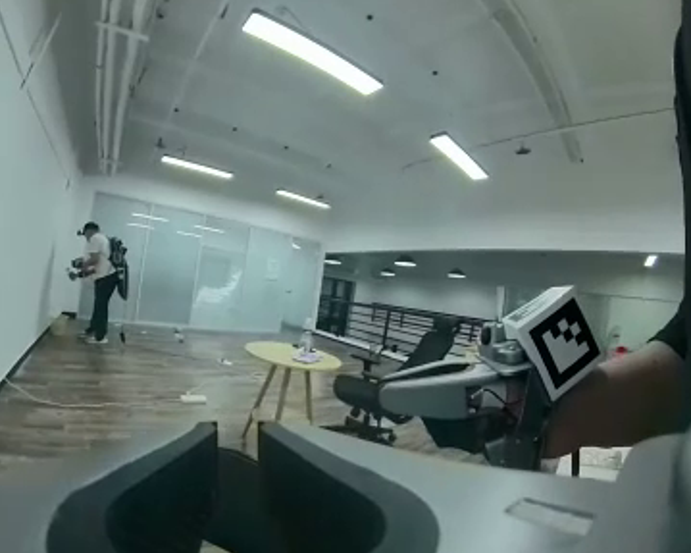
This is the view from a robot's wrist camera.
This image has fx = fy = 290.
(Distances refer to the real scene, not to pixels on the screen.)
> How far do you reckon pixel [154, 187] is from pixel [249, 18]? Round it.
393 centimetres
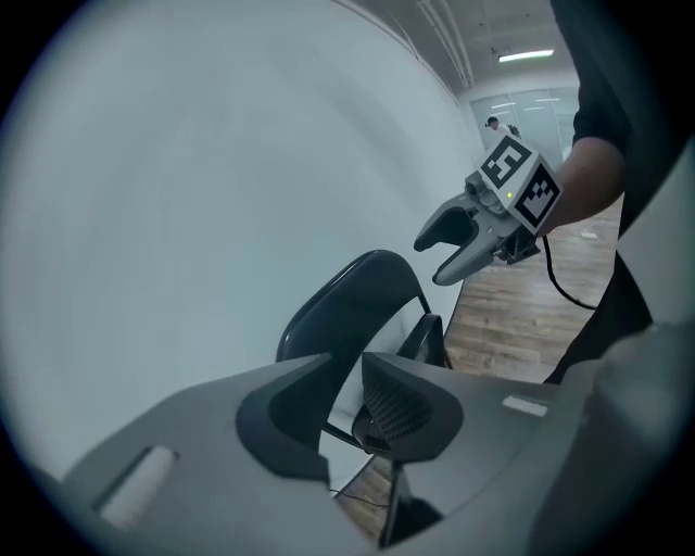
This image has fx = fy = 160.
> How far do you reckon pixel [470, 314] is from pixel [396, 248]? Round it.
105 centimetres
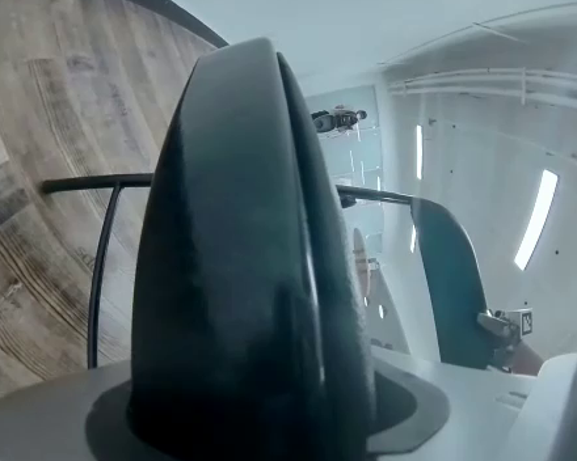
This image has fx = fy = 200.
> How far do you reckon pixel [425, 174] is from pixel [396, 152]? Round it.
96 centimetres
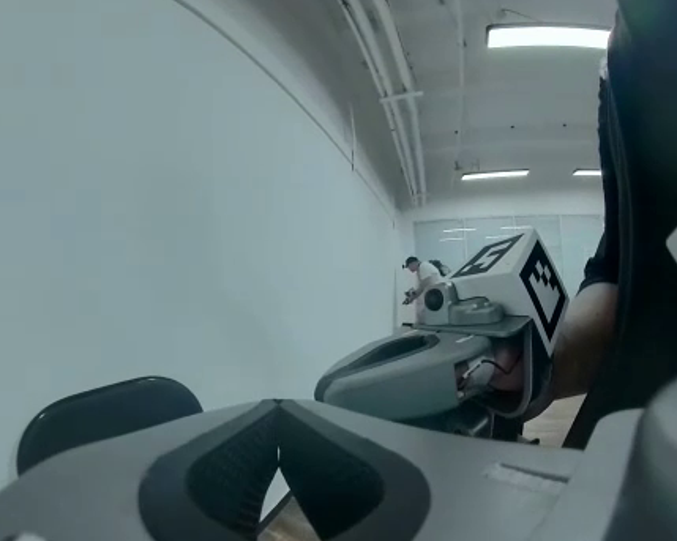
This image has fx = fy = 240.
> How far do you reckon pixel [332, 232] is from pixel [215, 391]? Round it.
109 centimetres
